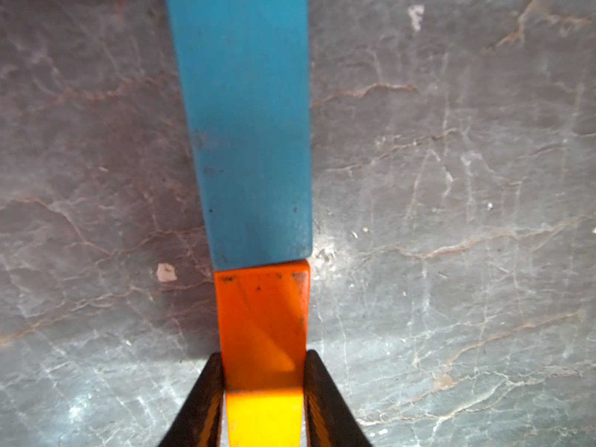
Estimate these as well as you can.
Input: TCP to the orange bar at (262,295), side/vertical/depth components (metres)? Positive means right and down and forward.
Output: (-0.001, -0.036, -0.005)
